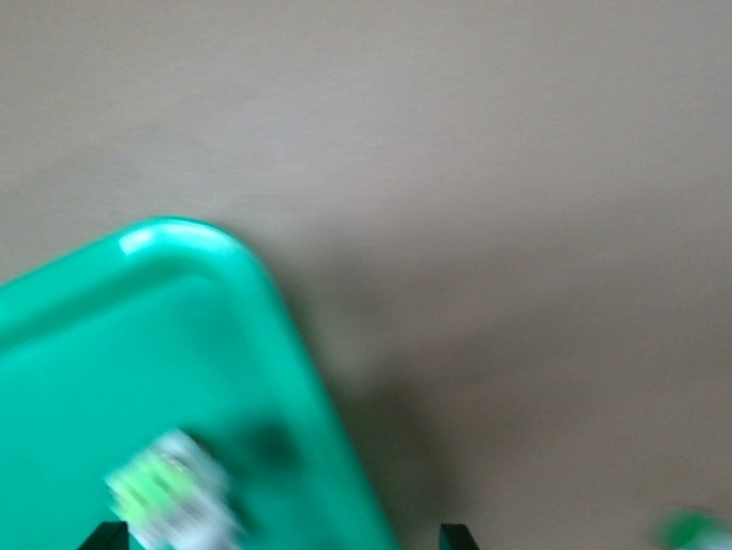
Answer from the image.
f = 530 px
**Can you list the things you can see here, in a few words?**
Green tray, blurry white-and-lime item, small green object, dark gripper tips

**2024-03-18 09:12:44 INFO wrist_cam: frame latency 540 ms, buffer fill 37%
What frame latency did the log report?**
540 ms

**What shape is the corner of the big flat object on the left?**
Rounded

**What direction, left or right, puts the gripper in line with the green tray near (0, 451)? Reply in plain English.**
Left for the green tray near (0, 451).

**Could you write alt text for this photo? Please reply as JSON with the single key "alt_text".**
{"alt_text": "Blurry view of the corner of a green tray holding a small white and lime-green item, on a plain greyish-brown surface."}

